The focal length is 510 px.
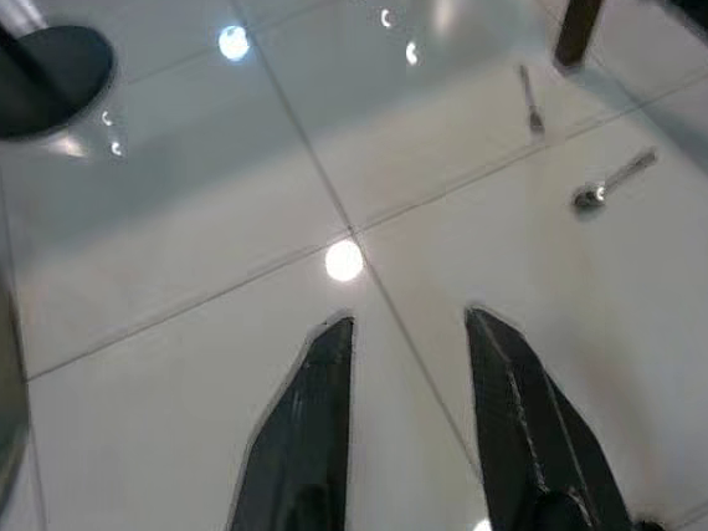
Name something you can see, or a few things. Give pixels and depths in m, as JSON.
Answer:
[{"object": "spoon", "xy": [611, 182], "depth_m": 0.799}]

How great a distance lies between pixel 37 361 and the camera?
0.81m

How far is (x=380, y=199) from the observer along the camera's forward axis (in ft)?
2.76

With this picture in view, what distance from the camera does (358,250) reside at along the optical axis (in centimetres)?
80.6

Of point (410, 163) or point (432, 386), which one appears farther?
point (410, 163)

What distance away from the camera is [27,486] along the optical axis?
0.71 meters

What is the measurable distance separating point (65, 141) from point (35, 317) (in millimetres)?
357

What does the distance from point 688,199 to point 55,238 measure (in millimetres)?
1055

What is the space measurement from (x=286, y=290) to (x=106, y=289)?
0.31 m

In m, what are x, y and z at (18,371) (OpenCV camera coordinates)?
(-0.491, 0.154, 0.754)

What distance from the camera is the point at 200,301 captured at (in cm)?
81.2

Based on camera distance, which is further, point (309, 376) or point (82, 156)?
point (82, 156)

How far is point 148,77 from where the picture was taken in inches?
40.70

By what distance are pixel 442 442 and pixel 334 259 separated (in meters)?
0.32

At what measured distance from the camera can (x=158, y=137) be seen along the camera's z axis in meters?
0.96

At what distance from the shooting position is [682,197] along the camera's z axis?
78.2cm

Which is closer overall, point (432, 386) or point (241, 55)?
point (432, 386)

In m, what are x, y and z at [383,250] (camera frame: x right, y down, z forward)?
(0.046, -0.024, 0.800)
